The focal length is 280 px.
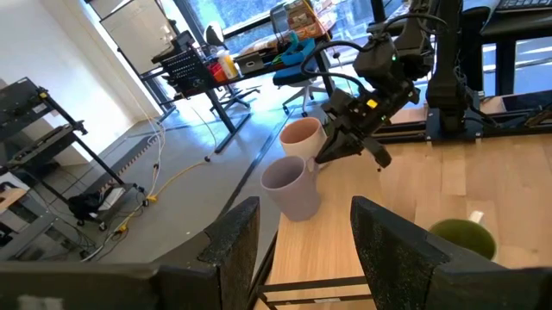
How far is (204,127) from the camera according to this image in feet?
13.374

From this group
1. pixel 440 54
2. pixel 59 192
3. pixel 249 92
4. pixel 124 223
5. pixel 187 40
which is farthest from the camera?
pixel 249 92

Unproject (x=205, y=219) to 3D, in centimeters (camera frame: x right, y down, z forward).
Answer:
(-63.0, 53.1, 241.1)

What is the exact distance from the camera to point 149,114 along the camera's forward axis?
4.630m

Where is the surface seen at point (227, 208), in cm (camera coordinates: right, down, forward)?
(-44.2, 44.0, 240.4)

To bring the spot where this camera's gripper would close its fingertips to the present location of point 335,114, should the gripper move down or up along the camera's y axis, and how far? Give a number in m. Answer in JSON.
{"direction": "up", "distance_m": 0.103}

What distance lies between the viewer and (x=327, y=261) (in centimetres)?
44.0

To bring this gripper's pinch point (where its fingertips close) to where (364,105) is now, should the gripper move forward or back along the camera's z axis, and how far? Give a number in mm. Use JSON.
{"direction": "forward", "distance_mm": 355}

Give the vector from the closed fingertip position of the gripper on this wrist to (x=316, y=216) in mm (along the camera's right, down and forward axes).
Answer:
(61, 90, 409)

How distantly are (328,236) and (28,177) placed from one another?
148.30 inches

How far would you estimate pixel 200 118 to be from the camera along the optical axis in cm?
427.9

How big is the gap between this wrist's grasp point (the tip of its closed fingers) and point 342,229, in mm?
391

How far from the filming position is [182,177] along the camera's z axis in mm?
3170

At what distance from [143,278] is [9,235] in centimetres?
333.0

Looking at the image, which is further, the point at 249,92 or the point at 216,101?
the point at 249,92

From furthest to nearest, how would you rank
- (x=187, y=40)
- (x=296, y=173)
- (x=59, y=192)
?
(x=59, y=192) > (x=187, y=40) > (x=296, y=173)

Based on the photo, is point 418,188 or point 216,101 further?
point 216,101

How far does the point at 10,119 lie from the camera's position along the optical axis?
98.96 inches

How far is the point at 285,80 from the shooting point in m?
2.417

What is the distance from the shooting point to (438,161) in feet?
2.256

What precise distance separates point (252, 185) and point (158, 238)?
3.173ft

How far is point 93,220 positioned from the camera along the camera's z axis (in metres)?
3.154

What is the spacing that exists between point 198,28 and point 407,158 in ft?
12.605

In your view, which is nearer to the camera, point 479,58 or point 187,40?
point 479,58

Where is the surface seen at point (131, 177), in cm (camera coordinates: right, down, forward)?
(-200.0, 27.2, 377.7)

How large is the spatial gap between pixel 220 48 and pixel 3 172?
2.268 meters

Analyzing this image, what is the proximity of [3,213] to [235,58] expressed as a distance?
2375 millimetres
